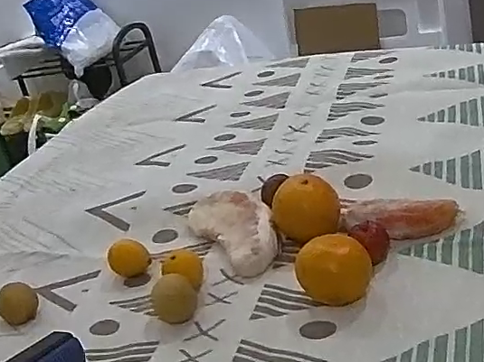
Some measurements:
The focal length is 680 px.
To bring the orange at <335, 268> to the horizontal middle of the image, push it to the left.
Measured along the camera's axes, the move that sends the small red fruit at <370, 236> to where the orange at <335, 268> is comes to 0.8 inches to the left, 0.5 inches down and 1.2 inches back.
